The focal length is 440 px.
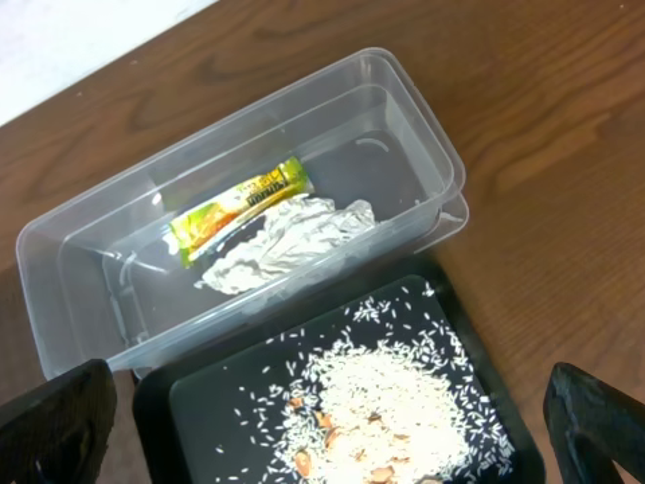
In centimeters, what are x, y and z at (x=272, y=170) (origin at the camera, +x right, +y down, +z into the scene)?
(-4.6, -6.5, 39.6)

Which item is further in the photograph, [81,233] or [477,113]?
[477,113]

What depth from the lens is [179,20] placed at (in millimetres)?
490

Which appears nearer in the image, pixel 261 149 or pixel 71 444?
pixel 71 444

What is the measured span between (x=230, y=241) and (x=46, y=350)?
159mm

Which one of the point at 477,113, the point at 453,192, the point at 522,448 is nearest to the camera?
the point at 453,192

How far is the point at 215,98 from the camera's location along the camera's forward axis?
45.5 centimetres

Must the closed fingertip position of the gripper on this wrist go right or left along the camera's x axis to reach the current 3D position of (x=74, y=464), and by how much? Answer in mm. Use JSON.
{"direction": "left", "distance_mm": 47}

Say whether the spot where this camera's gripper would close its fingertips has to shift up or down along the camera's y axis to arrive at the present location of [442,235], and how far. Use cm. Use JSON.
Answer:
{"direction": "up", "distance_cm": 4.0}

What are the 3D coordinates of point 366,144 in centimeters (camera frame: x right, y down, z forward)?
(4.0, -9.0, 40.2)

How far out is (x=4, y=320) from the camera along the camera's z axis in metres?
0.431

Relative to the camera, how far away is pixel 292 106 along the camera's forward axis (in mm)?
340

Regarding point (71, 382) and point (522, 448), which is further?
point (522, 448)

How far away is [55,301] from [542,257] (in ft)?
1.266

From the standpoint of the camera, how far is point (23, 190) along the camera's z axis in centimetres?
47.0

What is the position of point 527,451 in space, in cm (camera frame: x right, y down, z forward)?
(14.9, 15.2, 31.5)

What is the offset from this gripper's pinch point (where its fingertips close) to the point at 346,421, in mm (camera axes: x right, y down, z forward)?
(19, 109, 253)

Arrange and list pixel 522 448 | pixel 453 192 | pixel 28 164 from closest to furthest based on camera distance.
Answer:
pixel 453 192
pixel 522 448
pixel 28 164

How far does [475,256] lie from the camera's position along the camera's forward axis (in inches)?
14.41

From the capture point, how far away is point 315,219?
1.248ft

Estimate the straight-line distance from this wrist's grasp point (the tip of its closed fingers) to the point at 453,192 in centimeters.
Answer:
21.7

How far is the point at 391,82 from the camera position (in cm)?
32.3

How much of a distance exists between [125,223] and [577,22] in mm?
454

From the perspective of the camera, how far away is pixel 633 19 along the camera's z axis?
1.297 ft

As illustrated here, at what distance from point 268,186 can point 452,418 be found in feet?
0.797

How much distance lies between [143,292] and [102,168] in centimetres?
14.9

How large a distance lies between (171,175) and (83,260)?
11.2 cm
